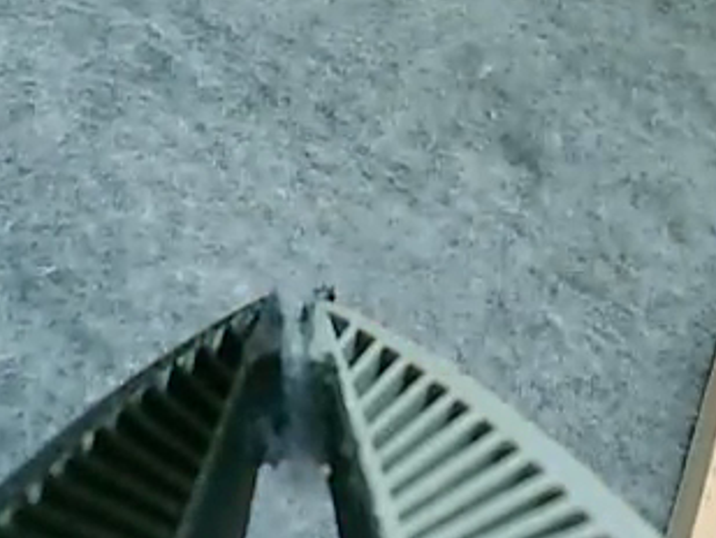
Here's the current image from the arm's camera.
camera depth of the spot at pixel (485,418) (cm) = 11
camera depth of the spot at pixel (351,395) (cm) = 11
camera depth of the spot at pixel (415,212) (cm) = 21
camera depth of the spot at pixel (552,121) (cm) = 23
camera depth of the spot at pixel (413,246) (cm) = 21
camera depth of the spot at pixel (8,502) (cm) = 9
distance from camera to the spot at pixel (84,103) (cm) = 20
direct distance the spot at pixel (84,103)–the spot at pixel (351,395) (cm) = 11
